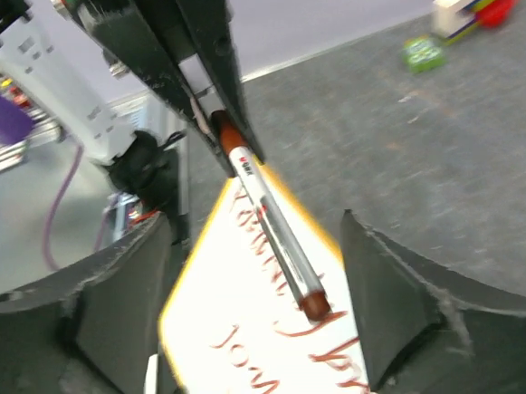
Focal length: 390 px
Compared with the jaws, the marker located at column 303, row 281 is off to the right.
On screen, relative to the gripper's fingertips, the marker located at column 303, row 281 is lower.
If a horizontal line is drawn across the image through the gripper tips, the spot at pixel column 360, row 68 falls above it.
